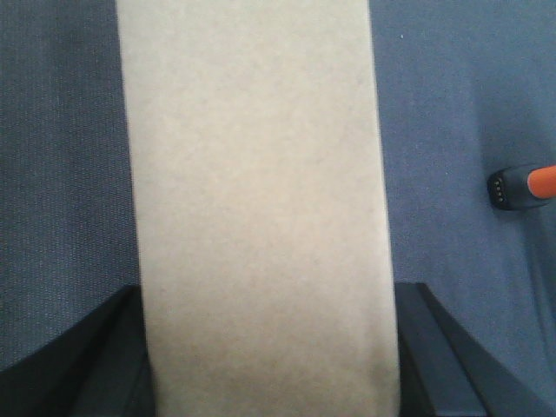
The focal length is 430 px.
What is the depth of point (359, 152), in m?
0.08
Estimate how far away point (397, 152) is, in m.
0.42
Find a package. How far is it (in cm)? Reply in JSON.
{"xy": [256, 191], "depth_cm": 7.9}
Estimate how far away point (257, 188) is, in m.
0.08
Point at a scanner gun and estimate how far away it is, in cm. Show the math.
Pixel: (522, 185)
Endpoints: (521, 166), (521, 209)
Size in pixels = 209 − 166 = 43 px
Actual size ≈ 4.6 cm
Depth = focal length × actual size / size in pixels = 430 × 4.6 / 43 = 46.0 cm
